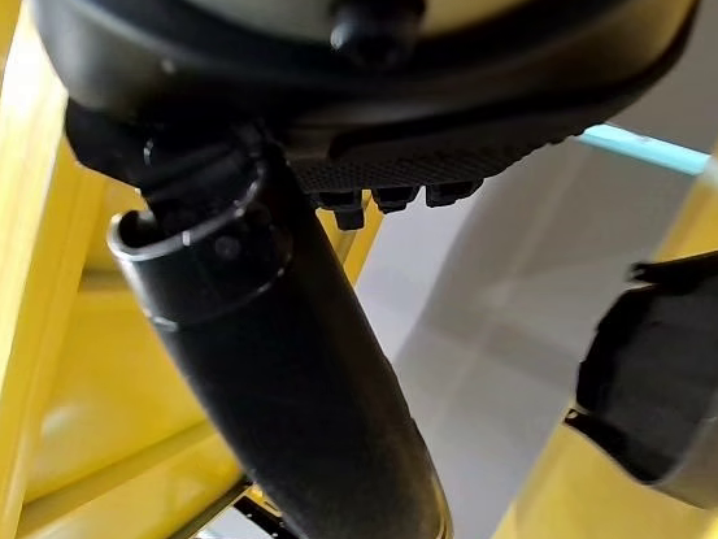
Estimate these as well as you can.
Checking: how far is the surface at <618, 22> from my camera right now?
It's roughly 4.7cm from the lens.
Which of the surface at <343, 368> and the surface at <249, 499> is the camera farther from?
The surface at <249, 499> is further away.
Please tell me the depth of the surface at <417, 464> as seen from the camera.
7.1cm.
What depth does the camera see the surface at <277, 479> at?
It's 6.2cm away.
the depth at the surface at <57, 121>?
The surface at <57, 121> sits about 17.6cm away.
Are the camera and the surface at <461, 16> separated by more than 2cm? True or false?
true
